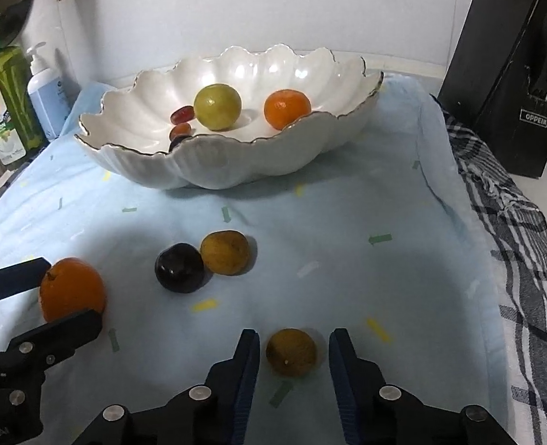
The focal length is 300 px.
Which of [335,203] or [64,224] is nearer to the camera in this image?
[335,203]

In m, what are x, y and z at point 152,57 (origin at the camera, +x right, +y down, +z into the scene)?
(-0.182, -0.251, 0.365)

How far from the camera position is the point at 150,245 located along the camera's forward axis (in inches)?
7.33

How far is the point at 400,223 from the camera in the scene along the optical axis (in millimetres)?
175

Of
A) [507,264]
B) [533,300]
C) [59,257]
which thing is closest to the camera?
[533,300]

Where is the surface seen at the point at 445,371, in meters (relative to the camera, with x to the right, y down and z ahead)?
(0.078, 0.065, 0.104)

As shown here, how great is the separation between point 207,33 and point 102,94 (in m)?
0.190

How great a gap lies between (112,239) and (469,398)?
23.9 centimetres

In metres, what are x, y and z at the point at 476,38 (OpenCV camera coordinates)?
(0.206, -0.204, 0.211)

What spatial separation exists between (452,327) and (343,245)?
77 millimetres

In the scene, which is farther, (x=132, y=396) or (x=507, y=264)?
(x=507, y=264)

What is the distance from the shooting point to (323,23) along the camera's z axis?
0.322 m

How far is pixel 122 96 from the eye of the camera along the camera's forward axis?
282 millimetres

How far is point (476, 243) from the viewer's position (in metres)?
0.151

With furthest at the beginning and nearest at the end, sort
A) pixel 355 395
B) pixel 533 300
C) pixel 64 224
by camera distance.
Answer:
1. pixel 64 224
2. pixel 533 300
3. pixel 355 395

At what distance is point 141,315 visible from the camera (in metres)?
0.147

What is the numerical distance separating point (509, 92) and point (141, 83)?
0.391 meters

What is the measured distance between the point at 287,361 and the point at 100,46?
0.497m

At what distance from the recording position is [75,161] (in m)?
0.305

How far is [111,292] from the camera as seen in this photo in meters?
0.160

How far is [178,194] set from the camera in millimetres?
222

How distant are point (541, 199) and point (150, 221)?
35.5cm

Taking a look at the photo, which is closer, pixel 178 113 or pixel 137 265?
pixel 137 265
